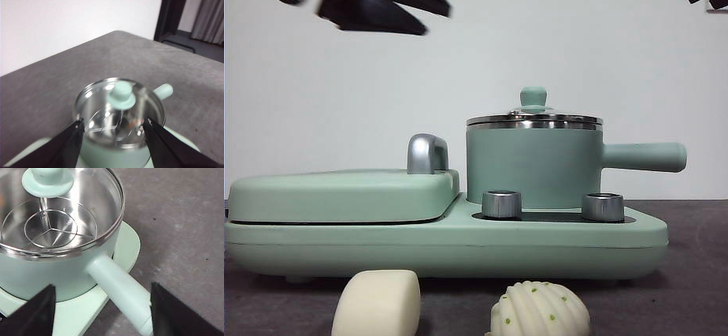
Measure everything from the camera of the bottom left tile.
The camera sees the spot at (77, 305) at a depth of thirteen inches.
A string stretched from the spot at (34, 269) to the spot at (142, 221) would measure ten inches.
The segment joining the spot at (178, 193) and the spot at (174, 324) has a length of nineteen inches.
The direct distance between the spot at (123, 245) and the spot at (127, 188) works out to seven inches.
